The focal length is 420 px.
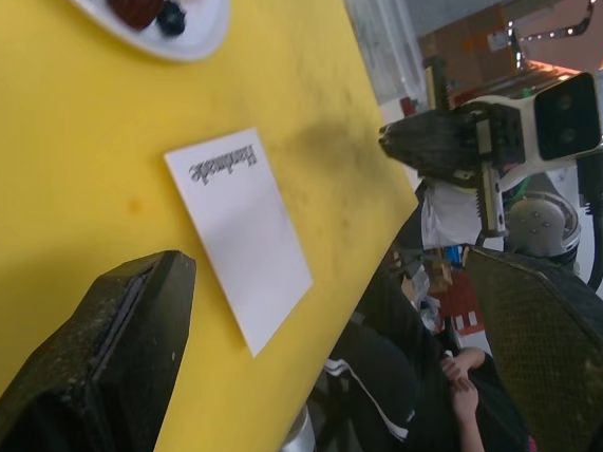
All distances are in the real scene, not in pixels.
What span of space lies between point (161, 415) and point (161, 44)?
127 millimetres

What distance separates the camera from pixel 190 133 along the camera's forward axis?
0.174 metres

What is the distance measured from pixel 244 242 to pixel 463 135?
16.0 centimetres

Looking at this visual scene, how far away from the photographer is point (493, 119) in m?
0.256

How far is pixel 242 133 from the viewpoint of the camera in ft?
0.640

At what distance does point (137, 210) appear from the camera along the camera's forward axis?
0.450 feet

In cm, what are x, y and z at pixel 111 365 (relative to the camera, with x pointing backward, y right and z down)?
(-5.9, -2.8, 2.0)

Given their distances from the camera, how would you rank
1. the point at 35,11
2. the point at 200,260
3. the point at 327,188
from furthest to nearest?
the point at 327,188
the point at 200,260
the point at 35,11

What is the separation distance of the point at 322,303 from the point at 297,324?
0.033m

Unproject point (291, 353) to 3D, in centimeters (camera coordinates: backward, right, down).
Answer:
(-19.8, -0.5, 6.0)

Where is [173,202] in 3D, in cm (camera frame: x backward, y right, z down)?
(-15.3, -4.8, -0.9)

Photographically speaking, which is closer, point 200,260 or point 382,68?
point 200,260

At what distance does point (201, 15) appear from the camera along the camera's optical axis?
0.581 feet

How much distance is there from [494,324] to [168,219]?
0.110 m

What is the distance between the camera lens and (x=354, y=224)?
0.311m

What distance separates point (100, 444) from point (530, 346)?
74 mm

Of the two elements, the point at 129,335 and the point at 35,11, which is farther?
the point at 35,11

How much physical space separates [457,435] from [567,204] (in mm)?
846

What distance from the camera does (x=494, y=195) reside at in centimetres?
25.5

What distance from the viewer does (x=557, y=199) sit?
32.8 centimetres

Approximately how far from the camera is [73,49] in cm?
13.1

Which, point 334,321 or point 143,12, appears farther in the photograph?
point 334,321

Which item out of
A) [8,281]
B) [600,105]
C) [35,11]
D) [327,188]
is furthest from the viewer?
[327,188]
